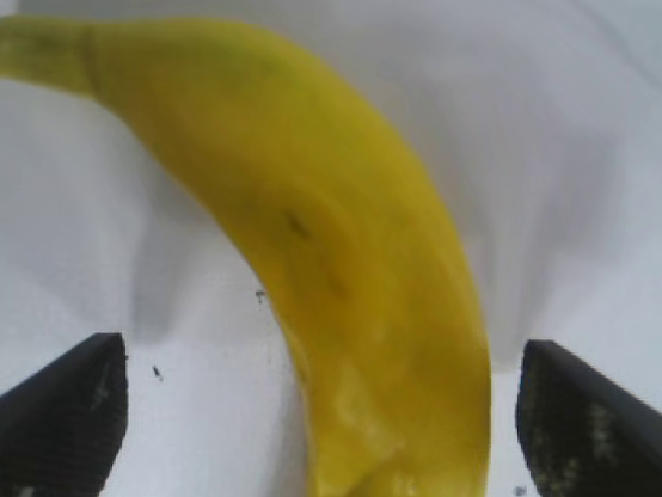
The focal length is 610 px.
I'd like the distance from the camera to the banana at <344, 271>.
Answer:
4.0 inches
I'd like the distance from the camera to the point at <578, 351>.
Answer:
5.6 inches
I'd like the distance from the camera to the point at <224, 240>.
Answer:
5.2 inches
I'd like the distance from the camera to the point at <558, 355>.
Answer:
4.4 inches
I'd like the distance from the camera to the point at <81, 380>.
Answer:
3.9 inches
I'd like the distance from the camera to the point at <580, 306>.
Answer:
5.5 inches
